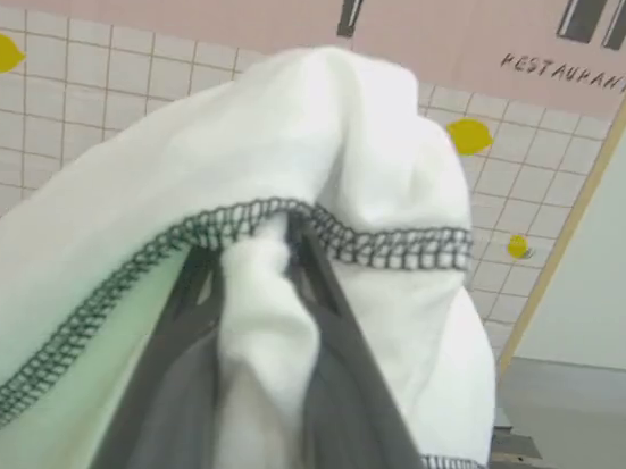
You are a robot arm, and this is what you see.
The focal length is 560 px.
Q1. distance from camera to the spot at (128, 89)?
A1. 25.6 inches

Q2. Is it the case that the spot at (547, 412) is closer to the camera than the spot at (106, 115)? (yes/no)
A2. no

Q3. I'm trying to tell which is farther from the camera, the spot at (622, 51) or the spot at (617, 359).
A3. the spot at (617, 359)

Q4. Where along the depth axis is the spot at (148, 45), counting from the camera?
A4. 24.8 inches

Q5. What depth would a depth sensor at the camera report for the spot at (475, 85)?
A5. 28.2 inches

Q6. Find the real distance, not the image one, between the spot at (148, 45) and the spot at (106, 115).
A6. 4.1 inches

